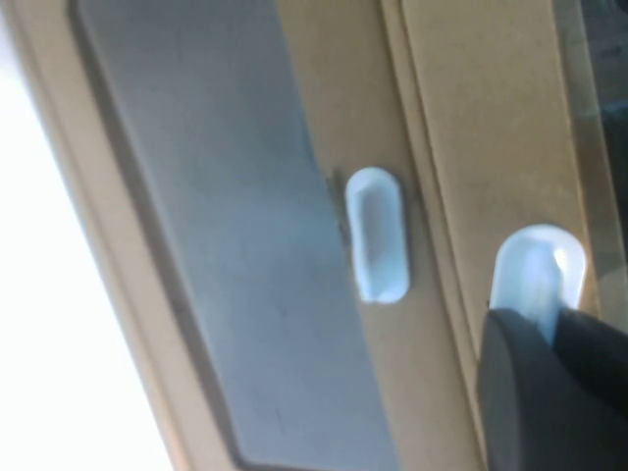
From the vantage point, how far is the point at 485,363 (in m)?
0.102

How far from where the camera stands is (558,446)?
63 millimetres

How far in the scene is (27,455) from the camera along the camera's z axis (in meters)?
0.198

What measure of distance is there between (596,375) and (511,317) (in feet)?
0.055

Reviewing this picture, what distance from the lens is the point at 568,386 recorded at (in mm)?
82

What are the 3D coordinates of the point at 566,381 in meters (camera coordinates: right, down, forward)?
(0.037, 0.020, 0.084)

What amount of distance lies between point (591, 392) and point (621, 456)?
44mm

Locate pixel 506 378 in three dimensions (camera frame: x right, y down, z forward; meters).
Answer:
(0.029, 0.020, 0.085)

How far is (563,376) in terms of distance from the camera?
0.086 metres

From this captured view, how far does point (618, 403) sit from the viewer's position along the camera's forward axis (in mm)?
95

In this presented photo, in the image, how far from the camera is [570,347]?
0.110m

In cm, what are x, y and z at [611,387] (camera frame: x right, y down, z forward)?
(5.0, 2.4, 9.7)

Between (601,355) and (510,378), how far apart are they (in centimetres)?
2.6

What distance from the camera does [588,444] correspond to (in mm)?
64

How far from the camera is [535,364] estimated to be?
8.9cm
